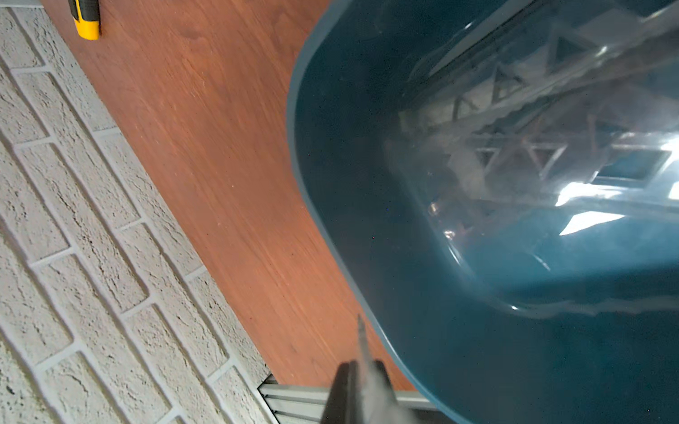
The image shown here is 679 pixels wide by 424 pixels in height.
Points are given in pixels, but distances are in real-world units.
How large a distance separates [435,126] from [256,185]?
21.8 cm

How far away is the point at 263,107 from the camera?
0.258 metres

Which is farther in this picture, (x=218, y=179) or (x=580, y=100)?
(x=218, y=179)

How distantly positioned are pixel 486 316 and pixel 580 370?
45 mm

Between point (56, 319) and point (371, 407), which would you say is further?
point (56, 319)

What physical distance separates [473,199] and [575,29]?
0.084m

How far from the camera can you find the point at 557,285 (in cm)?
14.5

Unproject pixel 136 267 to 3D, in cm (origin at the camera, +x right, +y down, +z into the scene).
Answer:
(-30.3, 7.6, 48.7)

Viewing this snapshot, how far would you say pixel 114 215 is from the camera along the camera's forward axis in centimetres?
48.7

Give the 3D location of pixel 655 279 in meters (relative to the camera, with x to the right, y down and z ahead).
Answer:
(0.132, 0.026, 0.117)

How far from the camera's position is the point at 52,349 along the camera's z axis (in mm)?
417

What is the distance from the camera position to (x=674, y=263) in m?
0.111

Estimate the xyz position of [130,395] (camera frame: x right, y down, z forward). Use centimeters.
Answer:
(-28.4, 23.5, 45.3)

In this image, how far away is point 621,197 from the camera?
115mm

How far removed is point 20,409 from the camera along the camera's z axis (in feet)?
1.289

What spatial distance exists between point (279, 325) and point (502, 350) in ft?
1.134

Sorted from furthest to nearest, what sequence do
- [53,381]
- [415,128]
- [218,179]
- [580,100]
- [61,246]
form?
[61,246] > [53,381] > [218,179] > [415,128] > [580,100]

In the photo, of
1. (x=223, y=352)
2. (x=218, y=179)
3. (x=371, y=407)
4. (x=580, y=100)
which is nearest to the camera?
(x=371, y=407)

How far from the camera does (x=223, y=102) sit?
295mm

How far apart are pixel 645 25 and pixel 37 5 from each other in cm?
75.5

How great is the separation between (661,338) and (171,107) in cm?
46.3

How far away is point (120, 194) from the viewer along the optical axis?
1.630 ft
